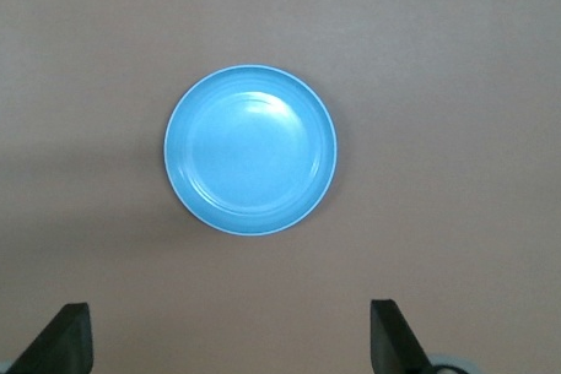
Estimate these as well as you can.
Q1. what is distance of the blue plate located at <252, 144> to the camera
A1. 560 millimetres

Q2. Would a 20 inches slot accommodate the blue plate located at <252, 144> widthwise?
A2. Yes

